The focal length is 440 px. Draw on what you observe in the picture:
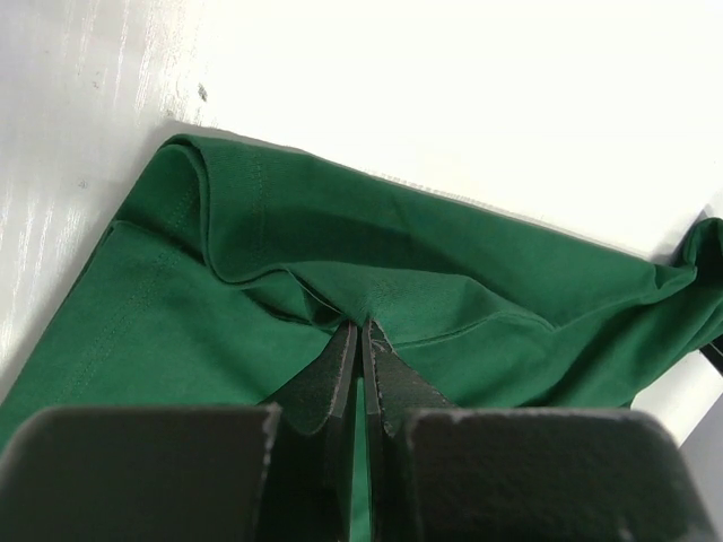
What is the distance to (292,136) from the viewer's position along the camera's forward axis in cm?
17.0

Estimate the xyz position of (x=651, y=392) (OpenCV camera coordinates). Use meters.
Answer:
(0.341, 0.126, 0.500)

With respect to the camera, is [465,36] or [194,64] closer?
[194,64]

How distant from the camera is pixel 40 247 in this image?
0.489ft

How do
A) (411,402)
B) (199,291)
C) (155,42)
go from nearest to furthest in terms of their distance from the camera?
(411,402), (155,42), (199,291)

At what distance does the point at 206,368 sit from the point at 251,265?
0.171 feet

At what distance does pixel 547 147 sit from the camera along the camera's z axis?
23.6 centimetres

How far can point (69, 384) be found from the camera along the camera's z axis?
0.551ft

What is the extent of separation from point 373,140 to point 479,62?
6.0 cm

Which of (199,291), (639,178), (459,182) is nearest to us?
(199,291)

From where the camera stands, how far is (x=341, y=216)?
7.61 inches

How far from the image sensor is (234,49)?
0.480 feet

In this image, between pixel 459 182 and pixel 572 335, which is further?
pixel 572 335

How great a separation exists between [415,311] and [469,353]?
0.285 ft

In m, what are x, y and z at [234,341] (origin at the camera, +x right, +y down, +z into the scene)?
(-0.055, 0.026, 0.195)

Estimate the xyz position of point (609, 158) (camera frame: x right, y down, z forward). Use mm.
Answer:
(155, -77, 265)

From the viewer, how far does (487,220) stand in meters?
0.232

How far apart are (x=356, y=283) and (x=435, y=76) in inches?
3.77

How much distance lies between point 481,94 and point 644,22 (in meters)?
0.108

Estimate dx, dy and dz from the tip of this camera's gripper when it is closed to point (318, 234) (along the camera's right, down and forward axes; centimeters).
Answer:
(-1.6, -3.8, 4.3)

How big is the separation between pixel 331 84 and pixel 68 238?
0.110 m

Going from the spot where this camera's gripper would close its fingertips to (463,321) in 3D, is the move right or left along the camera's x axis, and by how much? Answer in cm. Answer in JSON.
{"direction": "right", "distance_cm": 5.4}

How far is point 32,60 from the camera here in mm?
125

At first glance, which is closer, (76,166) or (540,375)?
(76,166)

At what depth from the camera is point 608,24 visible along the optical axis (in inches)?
8.39

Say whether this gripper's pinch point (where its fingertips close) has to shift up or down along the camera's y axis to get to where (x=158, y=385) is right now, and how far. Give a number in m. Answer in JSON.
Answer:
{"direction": "down", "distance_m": 0.027}

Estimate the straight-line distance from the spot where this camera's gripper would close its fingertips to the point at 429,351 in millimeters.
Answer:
102
